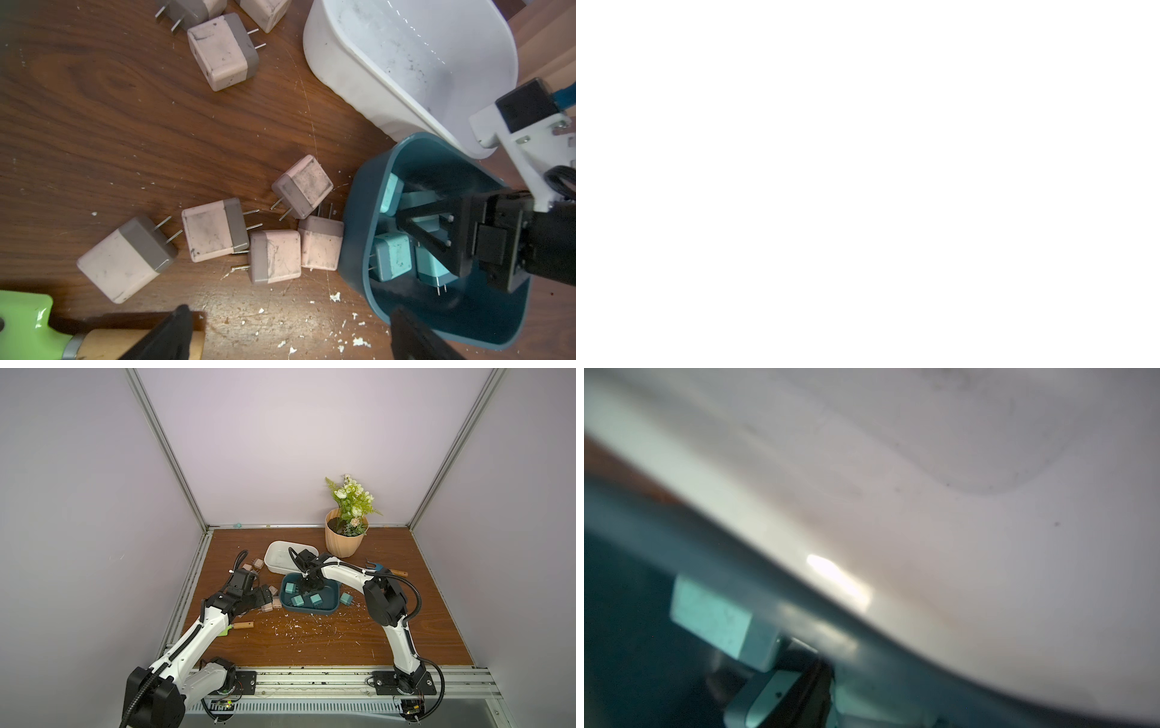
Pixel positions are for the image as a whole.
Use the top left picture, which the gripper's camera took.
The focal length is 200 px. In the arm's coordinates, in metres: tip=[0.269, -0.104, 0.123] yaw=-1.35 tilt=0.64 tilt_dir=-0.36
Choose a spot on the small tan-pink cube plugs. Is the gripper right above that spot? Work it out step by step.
Small tan-pink cube plugs: pixel (215, 228)
Going straight down, the gripper lands at: (252, 261)
Offset right in the image ≈ -0.029 m
Offset up in the image ≈ 0.026 m
Image right, in the arm's axes = (cos(yaw), sin(yaw)) = (cos(-1.35), sin(-1.35)) = (0.219, -0.976)
Image up, in the arm's axes = (-sin(yaw), cos(yaw)) = (0.976, 0.219)
Move = offset right · image right + offset up · image up = -0.029 · (0.219, -0.976) + 0.026 · (0.976, 0.219) = (0.019, 0.034) m
Target = tip + move = (0.269, -0.104) + (0.019, 0.034) = (0.288, -0.070) m
Length of the move = √(0.019² + 0.034²) = 0.039 m
Lined up (within 0.02 m)? 0.039 ≥ 0.02, so no
